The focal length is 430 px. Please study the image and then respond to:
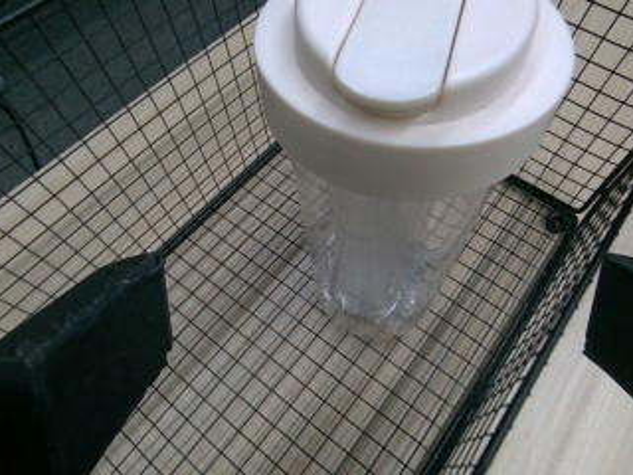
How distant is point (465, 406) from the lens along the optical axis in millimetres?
226

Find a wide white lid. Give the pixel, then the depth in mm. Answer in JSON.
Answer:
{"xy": [414, 84], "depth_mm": 92}

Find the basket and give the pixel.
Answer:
[556, 287]

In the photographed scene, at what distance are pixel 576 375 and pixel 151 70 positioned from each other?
53.94 inches

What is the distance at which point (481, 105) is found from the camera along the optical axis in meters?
0.098

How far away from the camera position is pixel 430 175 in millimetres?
101

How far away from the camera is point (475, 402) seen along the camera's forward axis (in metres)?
0.223

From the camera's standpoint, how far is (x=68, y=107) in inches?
48.79

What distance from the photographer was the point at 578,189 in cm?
29.4

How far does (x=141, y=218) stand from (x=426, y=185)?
250 millimetres

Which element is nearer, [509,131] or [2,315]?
[509,131]

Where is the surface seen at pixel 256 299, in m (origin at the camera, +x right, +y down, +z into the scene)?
(-0.037, 0.039, 0.271)

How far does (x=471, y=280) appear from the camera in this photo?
0.266 meters

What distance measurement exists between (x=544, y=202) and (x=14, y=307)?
0.347m

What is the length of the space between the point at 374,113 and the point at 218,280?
0.206 metres

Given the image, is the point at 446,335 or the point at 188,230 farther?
the point at 188,230

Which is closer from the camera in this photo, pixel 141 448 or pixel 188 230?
pixel 141 448

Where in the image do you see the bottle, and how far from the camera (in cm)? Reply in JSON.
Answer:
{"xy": [386, 260], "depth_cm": 14.8}

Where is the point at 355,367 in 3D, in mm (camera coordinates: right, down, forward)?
(22, 75, 246)

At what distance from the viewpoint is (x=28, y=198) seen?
12.60 inches
